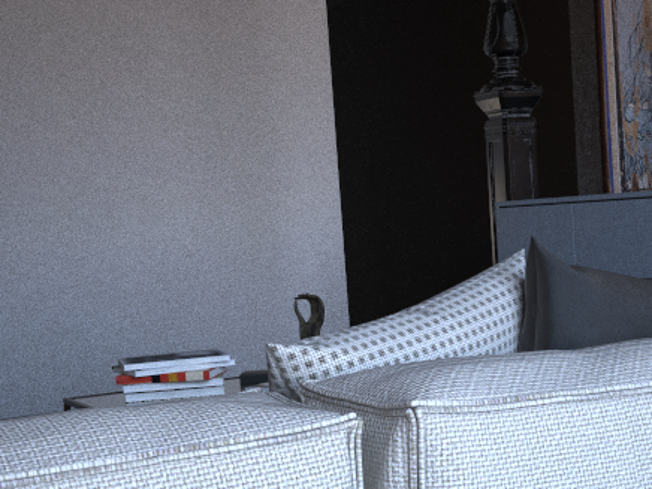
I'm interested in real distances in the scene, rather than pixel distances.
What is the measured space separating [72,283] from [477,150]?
3.19m

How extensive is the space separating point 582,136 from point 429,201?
1.76 m

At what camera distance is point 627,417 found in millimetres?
1356

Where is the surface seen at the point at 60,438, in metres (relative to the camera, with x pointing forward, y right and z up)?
(1.17, -0.23, -0.17)

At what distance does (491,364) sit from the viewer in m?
1.38

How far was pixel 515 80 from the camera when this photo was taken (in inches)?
202

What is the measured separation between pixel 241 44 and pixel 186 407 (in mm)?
5620

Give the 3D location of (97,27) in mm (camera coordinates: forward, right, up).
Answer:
(6447, -1072, 1013)

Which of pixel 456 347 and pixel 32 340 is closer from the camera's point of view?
pixel 456 347

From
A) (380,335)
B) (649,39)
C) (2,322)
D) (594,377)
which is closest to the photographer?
(594,377)

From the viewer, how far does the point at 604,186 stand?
765 centimetres

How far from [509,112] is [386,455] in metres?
3.97

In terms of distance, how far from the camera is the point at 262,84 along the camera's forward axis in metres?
6.79

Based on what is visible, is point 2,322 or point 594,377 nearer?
point 594,377

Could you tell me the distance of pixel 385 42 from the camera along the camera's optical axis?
9605 millimetres

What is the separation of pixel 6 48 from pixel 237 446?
5378 millimetres

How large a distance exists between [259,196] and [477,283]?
16.6 feet

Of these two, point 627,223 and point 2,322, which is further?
point 2,322

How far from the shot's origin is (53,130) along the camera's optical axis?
250 inches

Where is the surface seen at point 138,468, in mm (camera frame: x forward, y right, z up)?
(1148, -163, -195)

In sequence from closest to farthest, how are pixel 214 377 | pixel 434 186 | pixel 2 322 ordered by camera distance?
pixel 214 377
pixel 2 322
pixel 434 186

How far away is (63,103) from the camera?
6.37 m

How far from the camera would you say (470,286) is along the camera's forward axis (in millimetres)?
1749
